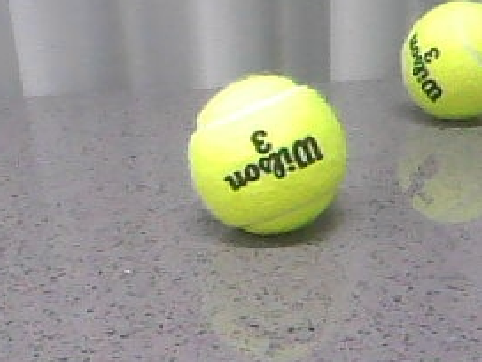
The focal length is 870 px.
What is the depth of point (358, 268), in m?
0.341
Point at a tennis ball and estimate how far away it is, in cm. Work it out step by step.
Pixel: (268, 137)
Opposite edges: (242, 228), (292, 80)
Size in the image = √((292 - 242)² + (228 - 80)²) = 156 px
Physical size ≈ 6.1 cm
Depth = focal length × physical size / size in the image = 870 × 6.1 / 156 = 34.0 cm
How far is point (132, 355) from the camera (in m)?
0.289
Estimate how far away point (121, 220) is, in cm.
39.8
